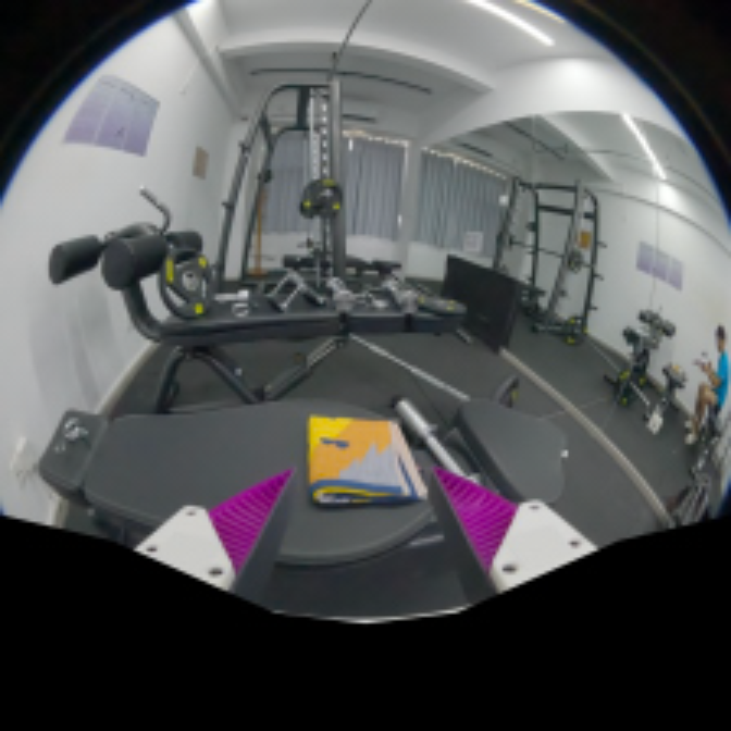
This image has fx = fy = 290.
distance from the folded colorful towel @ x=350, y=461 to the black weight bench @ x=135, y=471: 41 centimetres
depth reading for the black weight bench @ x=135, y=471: 35 centimetres
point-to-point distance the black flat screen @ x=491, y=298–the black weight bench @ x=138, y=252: 271 centimetres
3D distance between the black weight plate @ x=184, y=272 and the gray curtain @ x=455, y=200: 532 centimetres
